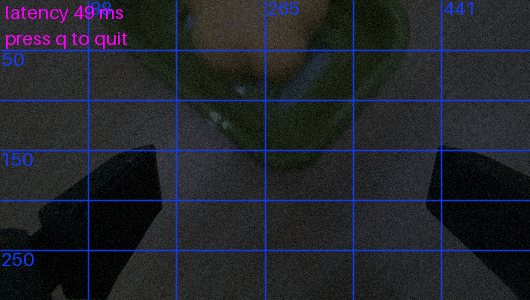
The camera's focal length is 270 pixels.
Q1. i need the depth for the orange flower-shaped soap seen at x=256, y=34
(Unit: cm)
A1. 11 cm

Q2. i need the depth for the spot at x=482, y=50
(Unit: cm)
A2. 14 cm

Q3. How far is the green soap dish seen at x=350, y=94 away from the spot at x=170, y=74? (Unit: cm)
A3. 8 cm

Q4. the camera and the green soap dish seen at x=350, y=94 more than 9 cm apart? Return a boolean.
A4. True

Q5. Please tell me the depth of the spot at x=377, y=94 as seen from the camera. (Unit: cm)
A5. 15 cm

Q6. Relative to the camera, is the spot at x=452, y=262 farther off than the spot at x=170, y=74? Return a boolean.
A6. True

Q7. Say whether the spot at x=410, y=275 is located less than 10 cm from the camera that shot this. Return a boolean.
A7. False

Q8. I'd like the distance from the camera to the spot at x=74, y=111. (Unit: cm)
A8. 17 cm

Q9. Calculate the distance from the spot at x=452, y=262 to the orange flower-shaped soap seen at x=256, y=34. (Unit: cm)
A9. 17 cm

